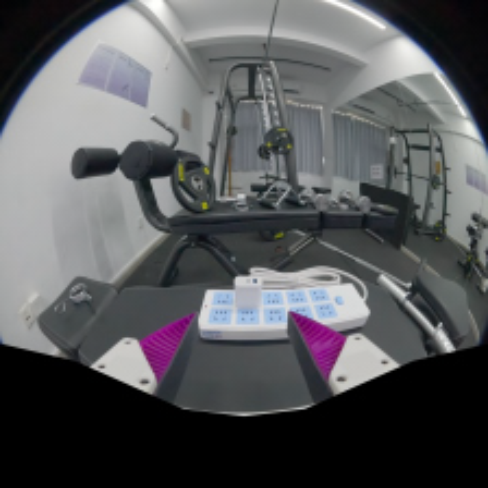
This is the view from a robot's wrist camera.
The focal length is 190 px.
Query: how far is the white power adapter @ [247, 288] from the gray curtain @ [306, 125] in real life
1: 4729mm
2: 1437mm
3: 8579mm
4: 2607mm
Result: 1
